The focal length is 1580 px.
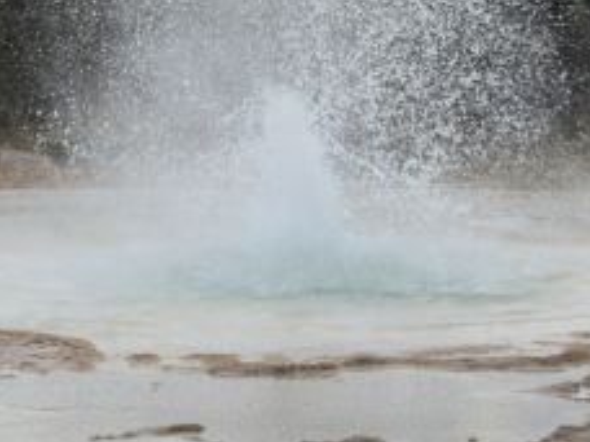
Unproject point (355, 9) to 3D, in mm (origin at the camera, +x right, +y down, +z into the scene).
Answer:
(1230, -4301, 31998)

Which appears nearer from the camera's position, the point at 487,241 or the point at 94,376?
the point at 94,376

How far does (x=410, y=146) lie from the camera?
43907 mm

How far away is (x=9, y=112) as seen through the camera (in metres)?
54.6

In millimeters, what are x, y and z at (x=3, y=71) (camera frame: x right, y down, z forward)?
(-10301, -5310, 55464)

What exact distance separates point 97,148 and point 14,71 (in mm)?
6990

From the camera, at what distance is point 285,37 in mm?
33578

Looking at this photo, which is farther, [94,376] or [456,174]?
[456,174]

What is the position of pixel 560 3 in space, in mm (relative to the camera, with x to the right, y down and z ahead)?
(9491, -7793, 56862)

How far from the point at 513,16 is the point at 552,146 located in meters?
6.90

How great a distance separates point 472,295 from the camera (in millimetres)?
21088

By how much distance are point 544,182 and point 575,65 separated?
12.1m

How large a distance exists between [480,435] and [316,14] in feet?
66.0

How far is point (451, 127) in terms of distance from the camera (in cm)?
4962

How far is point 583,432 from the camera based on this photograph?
1389 cm

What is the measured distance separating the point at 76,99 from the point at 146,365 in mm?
37849

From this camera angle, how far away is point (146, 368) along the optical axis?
16.5 m

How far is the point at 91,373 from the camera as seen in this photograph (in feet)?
53.2

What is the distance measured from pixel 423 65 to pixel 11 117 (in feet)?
58.8

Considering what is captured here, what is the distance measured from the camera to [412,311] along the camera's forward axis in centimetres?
1985

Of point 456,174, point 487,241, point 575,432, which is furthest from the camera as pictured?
point 456,174

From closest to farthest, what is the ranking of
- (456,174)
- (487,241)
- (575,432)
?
(575,432) → (487,241) → (456,174)
